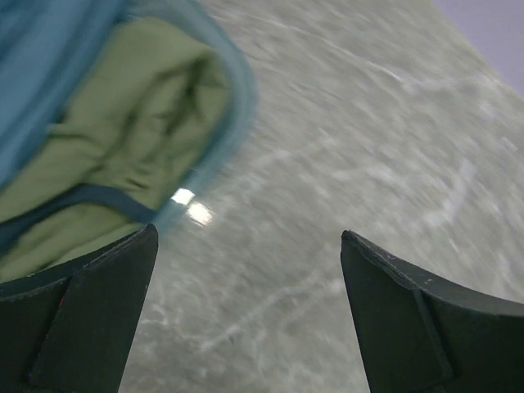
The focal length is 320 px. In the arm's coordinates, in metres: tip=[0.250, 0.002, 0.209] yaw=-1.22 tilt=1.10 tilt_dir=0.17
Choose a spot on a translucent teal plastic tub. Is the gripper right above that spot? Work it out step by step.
Translucent teal plastic tub: pixel (186, 14)
Spot straight below the gripper: (193, 249)
Gap right in the image ≈ -0.027 m
Gap up in the image ≈ 0.223 m
Image right, in the arm's axes = (cos(yaw), sin(yaw)) = (cos(-1.22), sin(-1.22)) = (0.344, -0.939)
Image up, in the arm's axes = (-sin(yaw), cos(yaw)) = (0.939, 0.344)
Move = gap right · image right + gap up · image up = -0.027 · (0.344, -0.939) + 0.223 · (0.939, 0.344) = (0.200, 0.102) m
Target = tip + move = (0.250, 0.002) + (0.200, 0.102) = (0.450, 0.104) m
Distance to move = √(0.200² + 0.102²) = 0.225 m
Lined up (within 0.02 m)? 0.225 ≥ 0.02, so no
